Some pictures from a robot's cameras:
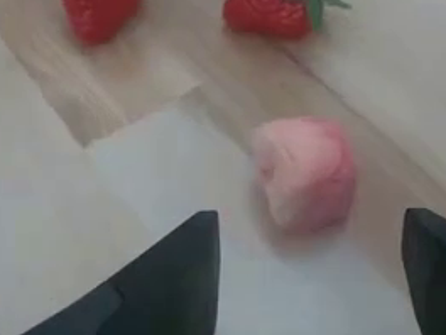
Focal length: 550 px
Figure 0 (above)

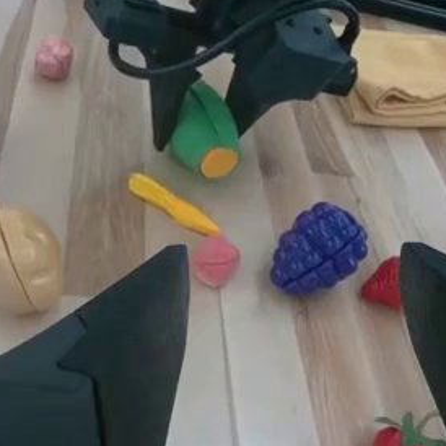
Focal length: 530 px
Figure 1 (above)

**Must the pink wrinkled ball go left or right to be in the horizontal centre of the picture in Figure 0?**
Left.

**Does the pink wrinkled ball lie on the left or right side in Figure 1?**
Left.

